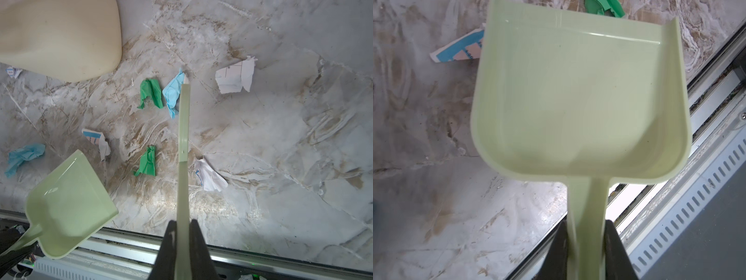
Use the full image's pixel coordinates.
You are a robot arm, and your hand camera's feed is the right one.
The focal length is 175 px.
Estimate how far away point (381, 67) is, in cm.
17.8
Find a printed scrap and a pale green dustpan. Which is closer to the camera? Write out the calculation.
Printed scrap: pixel (460, 50), depth ≈ 17.5 cm
Pale green dustpan: pixel (575, 98), depth ≈ 11.7 cm
Depths: 11.7 < 17.5
Answer: pale green dustpan
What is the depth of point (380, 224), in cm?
18.9
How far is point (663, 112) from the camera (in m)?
0.119
